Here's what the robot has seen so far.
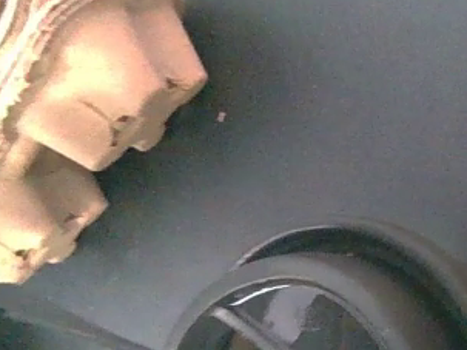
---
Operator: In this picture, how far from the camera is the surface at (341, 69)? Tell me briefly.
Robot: 0.271 m.
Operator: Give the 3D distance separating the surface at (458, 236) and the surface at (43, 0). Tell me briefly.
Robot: It comes to 0.278 m.
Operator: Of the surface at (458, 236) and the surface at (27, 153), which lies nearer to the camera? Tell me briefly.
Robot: The surface at (458, 236) is in front.
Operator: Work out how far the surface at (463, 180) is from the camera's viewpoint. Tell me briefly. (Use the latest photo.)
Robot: It's about 0.221 m away.
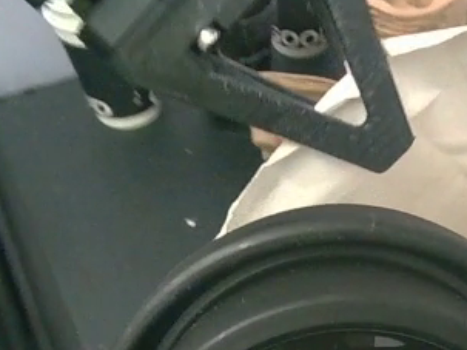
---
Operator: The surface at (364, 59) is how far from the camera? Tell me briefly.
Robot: I'd say 0.160 m.
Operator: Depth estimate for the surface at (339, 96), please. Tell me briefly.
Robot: Close to 0.169 m.
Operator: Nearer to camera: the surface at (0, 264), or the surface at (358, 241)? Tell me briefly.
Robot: The closer one is the surface at (358, 241).
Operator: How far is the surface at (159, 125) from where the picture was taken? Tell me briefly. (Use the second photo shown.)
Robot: 0.600 m from the camera.
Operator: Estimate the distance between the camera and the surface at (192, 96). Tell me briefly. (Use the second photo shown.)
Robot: I'd estimate 0.157 m.
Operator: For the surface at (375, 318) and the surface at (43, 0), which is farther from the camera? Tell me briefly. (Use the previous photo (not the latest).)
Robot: I'd go with the surface at (43, 0).
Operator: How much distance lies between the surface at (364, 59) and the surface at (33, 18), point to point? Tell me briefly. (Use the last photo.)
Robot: Somewhere around 0.603 m.
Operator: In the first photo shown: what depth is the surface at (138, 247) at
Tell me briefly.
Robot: Somewhere near 0.364 m.
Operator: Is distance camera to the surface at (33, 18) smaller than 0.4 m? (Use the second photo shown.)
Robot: no
